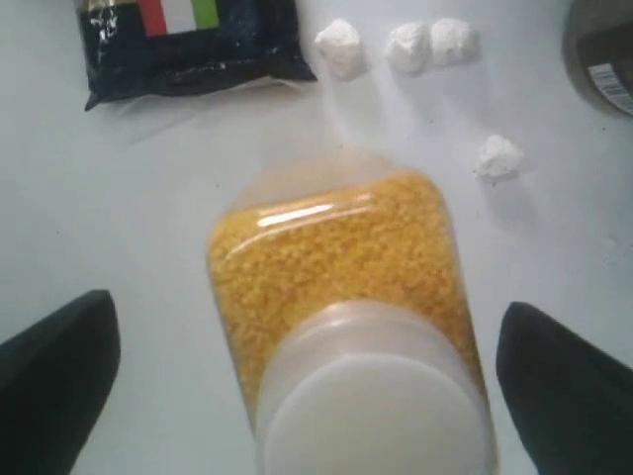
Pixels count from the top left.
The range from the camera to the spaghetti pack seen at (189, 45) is 20.6cm.
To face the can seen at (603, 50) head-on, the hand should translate 11.5cm to the right and 6.5cm up.
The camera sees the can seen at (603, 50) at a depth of 19.4cm.
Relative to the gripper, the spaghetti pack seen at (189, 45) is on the left.
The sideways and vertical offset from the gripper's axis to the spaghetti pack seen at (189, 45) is 5.1cm to the left and 6.7cm up.
